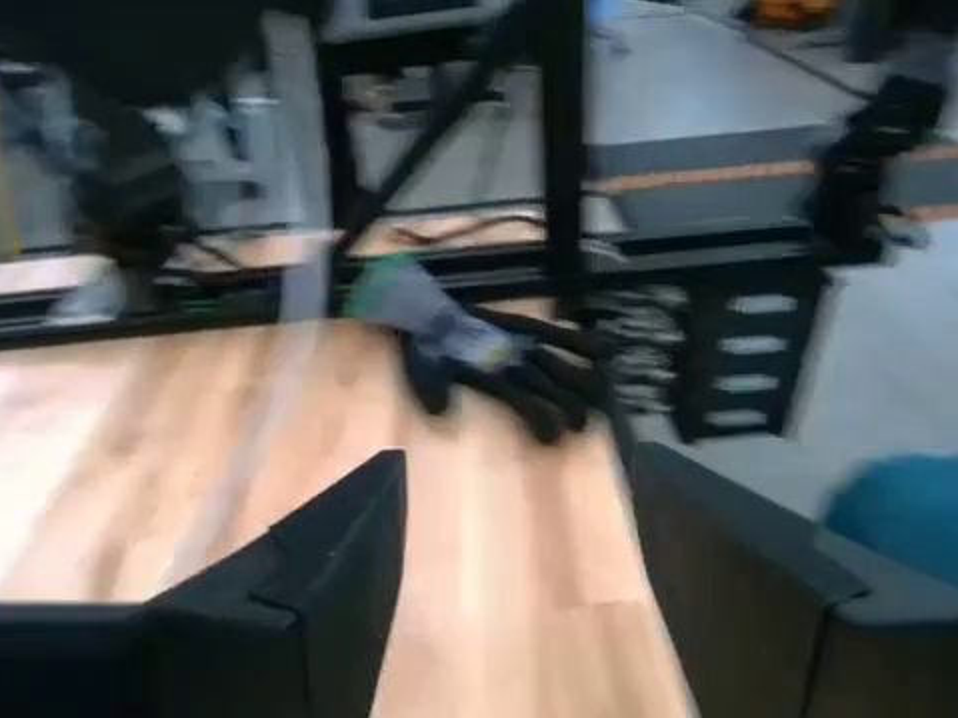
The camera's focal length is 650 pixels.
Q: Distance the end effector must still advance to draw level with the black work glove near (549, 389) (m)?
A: Around 0.308 m forward.
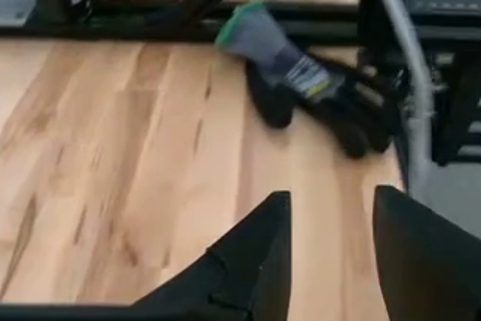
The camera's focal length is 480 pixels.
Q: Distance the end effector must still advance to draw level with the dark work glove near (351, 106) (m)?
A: Around 0.342 m forward.
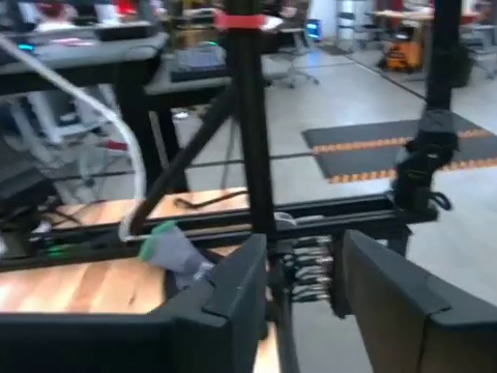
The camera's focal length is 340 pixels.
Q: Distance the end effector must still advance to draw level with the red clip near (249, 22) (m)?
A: Around 0.314 m forward.
